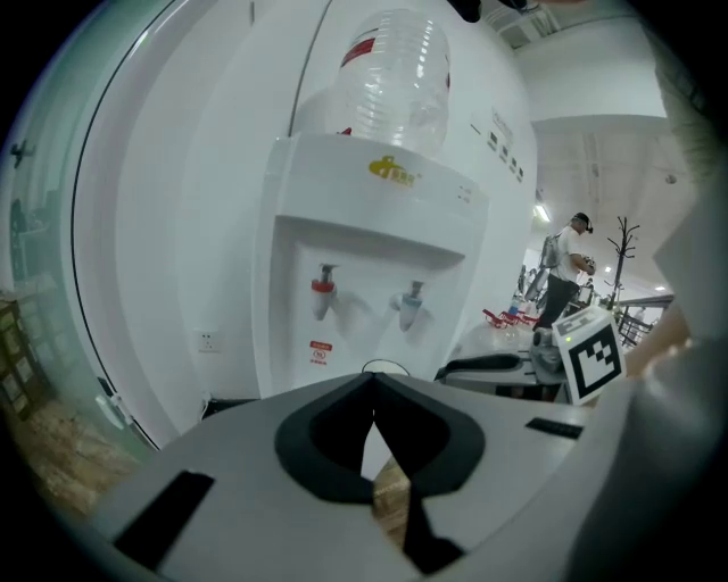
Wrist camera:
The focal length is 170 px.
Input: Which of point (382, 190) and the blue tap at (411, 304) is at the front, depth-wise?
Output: Point (382, 190).
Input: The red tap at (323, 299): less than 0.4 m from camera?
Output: Yes.
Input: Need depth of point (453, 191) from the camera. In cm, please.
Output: ~18.3 cm.
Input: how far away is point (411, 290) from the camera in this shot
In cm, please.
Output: ~20.5 cm.
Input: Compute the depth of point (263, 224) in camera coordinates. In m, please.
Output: ~0.172 m.
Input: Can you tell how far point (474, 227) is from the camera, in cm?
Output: ~20.1 cm.
